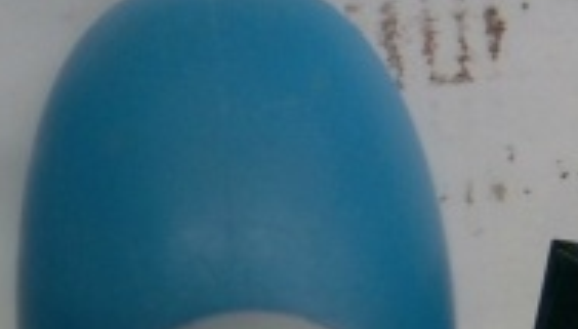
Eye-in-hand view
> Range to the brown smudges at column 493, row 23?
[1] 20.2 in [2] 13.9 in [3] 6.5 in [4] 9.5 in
[4] 9.5 in
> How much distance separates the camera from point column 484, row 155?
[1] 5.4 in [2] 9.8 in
[2] 9.8 in
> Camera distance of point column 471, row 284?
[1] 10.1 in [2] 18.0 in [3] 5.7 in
[1] 10.1 in
